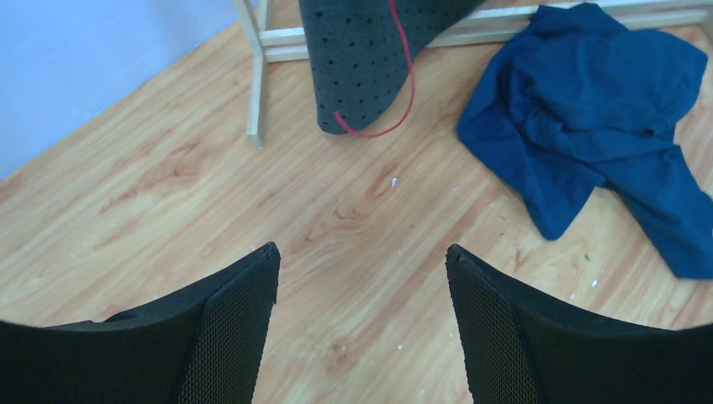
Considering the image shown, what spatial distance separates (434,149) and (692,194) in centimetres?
25.6

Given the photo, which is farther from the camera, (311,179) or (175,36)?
(175,36)

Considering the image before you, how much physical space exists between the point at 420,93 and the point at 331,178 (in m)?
0.161

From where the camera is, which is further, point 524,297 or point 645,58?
point 645,58

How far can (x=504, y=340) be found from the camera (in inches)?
3.54

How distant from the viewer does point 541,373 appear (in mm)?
71

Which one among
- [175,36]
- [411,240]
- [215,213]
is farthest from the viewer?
[175,36]

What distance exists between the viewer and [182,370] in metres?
0.073

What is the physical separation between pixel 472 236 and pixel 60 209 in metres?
0.456

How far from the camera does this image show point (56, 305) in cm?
35.8

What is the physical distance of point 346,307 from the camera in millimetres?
344

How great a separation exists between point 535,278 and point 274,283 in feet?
0.946

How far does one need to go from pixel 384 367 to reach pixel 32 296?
14.17 inches

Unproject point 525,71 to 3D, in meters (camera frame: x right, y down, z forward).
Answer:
(0.169, -0.139, 0.375)

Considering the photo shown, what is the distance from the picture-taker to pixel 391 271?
14.08 inches

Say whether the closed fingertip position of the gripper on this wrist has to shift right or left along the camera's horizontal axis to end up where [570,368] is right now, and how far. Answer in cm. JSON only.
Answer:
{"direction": "right", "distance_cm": 3.6}

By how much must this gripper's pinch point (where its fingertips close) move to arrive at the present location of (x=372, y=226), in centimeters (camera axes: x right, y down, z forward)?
(1.1, 0.3, 22.9)

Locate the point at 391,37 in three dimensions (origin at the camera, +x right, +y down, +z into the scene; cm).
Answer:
(2.7, -15.8, 33.9)

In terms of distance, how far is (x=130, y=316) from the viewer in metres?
0.076

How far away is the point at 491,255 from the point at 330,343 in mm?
177

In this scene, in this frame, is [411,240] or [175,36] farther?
[175,36]

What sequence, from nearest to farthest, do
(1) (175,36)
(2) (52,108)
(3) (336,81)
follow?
(3) (336,81) < (2) (52,108) < (1) (175,36)

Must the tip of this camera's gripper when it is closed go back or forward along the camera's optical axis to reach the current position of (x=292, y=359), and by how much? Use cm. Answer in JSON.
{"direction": "forward", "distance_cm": 17.7}

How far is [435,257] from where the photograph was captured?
1.185 feet

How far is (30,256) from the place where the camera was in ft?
1.253

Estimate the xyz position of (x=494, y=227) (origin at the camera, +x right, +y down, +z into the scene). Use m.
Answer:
(0.135, 0.022, 0.372)

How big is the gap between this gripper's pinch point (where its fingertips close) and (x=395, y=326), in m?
0.210
